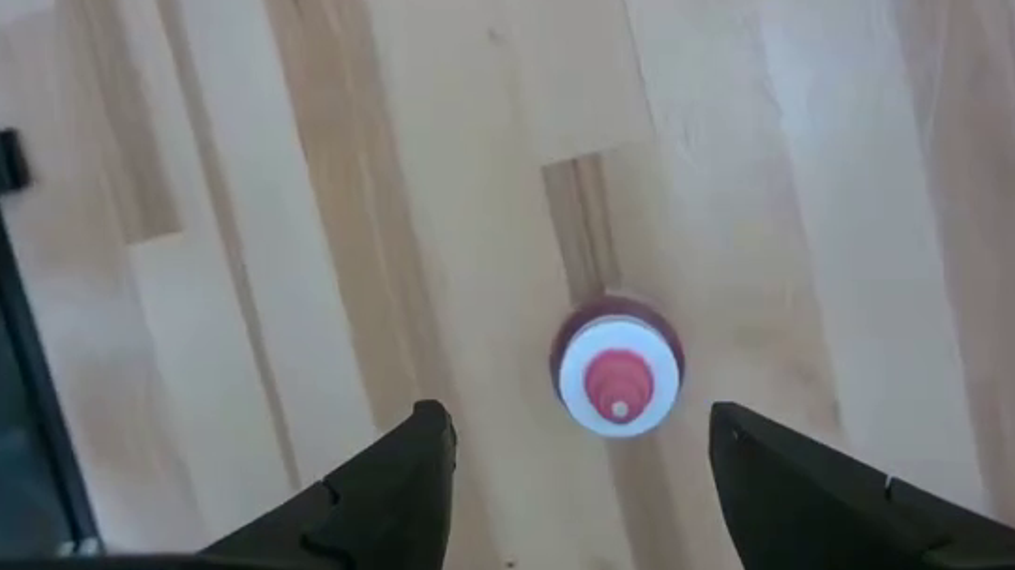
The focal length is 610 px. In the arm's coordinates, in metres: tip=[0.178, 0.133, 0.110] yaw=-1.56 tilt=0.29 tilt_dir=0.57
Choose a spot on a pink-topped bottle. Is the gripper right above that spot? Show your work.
Pink-topped bottle: at (621, 377)
Where the gripper would land: (591, 387)
Error right in the picture ≈ 0.007 m
Error up in the picture ≈ 0.002 m
Picture right, in the arm's axes = (cos(yaw), sin(yaw)) = (cos(-1.56), sin(-1.56)) = (0.011, -1.000)
Picture up, in the arm's axes = (-sin(yaw), cos(yaw)) = (1.000, 0.011)
Move = error right × picture right + error up × picture up = 0.007 × (0.011, -1.000) + 0.002 × (1.000, 0.011) = (0.002, -0.007) m
Goal = tip + move = (0.178, 0.133) + (0.002, -0.007) = (0.180, 0.126) m
Distance to move = √(0.002² + (-0.007)²) = 0.007 m
Lined up (within 0.02 m)? 0.007 < 0.02, so yes
